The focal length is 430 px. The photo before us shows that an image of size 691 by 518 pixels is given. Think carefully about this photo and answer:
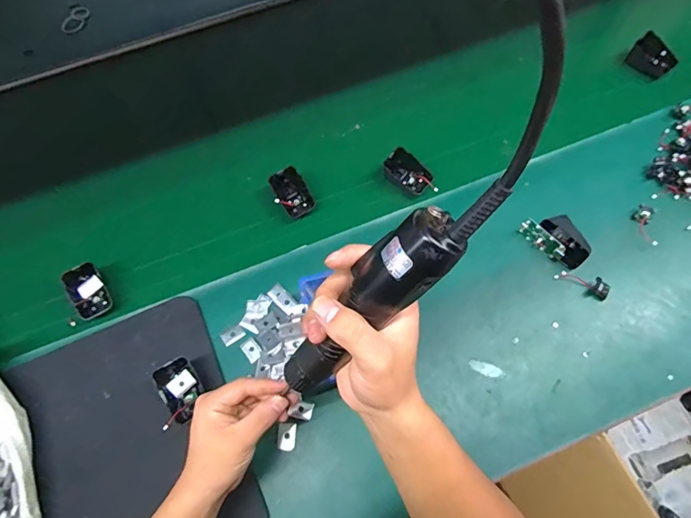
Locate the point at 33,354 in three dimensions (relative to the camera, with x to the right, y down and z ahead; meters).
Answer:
(-0.392, 0.120, 0.536)

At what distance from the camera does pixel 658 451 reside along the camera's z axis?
860 mm

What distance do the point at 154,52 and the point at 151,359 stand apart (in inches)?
24.33

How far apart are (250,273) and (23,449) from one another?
12.44 inches

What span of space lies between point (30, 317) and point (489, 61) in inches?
31.49

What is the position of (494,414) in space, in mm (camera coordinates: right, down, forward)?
(172, 180, 493)

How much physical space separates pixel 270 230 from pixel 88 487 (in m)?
0.369

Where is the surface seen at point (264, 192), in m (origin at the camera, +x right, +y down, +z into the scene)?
(-0.117, -0.096, 0.619)

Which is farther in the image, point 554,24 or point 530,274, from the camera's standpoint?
point 530,274

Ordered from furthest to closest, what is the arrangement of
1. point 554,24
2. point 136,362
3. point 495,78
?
point 495,78 → point 136,362 → point 554,24

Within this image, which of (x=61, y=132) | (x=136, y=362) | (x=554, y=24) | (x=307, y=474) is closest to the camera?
(x=554, y=24)

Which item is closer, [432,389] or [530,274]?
[432,389]

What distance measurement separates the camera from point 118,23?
97.9 cm

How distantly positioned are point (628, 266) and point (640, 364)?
13.1 cm

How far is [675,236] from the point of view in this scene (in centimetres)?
57.1

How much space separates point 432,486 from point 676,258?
467mm

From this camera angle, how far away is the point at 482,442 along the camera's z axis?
18.93 inches

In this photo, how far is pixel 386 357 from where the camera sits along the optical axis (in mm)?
273

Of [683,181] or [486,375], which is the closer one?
[486,375]

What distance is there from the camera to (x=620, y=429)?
34.99 inches

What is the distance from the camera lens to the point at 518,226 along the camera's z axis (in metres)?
0.583

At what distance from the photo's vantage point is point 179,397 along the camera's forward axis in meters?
0.497

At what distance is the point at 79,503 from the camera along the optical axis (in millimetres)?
468
